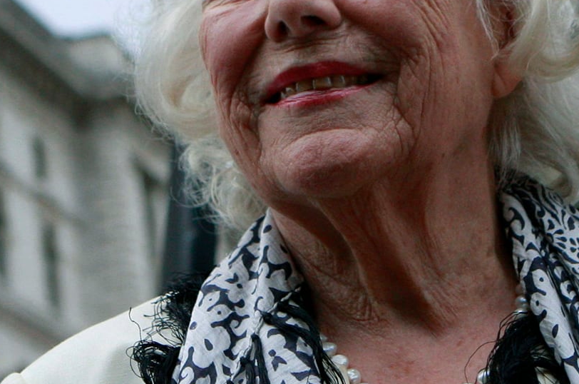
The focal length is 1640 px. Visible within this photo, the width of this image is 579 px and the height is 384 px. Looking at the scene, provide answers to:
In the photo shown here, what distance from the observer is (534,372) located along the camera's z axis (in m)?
1.85

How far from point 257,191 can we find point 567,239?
0.38 m

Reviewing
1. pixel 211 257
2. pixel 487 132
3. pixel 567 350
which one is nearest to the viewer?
pixel 567 350

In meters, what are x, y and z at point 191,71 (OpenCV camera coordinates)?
(-0.13, -0.16, 2.20)

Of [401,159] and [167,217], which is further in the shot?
[167,217]

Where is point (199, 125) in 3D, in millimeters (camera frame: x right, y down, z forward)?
(-122, -89, 2224)

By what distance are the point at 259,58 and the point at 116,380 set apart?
41 centimetres

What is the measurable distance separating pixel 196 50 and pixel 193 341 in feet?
1.57

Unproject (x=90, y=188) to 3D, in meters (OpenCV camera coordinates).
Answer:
(-4.92, -0.09, 40.79)

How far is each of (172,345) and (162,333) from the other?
0.05 m

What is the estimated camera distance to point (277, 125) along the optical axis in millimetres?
1889

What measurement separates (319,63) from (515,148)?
39 cm

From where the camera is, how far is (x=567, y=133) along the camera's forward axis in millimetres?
2177

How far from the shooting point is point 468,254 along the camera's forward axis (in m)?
2.02

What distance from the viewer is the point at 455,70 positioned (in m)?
1.97

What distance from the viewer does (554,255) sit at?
1971 mm

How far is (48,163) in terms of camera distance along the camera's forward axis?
38.8m

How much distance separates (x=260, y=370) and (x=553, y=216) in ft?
1.42

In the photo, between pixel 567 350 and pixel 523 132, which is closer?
pixel 567 350

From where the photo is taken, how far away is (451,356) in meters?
1.95

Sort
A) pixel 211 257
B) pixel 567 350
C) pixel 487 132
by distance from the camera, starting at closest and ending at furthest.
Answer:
1. pixel 567 350
2. pixel 487 132
3. pixel 211 257

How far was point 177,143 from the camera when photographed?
286cm
